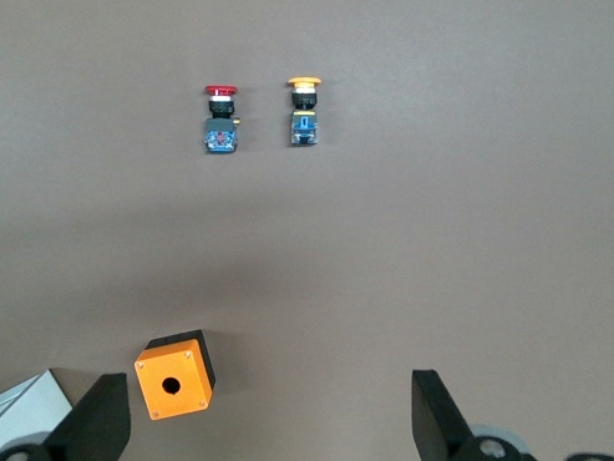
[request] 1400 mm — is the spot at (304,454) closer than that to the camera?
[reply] yep
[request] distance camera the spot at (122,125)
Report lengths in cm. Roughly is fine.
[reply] Looks like 58 cm.
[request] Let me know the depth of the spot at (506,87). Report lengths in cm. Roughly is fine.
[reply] It's roughly 58 cm from the lens.
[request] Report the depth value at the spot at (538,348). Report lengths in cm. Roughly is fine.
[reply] The camera is 66 cm from the spot at (538,348).
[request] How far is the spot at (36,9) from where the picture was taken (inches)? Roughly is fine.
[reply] Maybe 22 in.
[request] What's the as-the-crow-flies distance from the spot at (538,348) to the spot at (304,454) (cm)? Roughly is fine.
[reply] 35 cm or so.
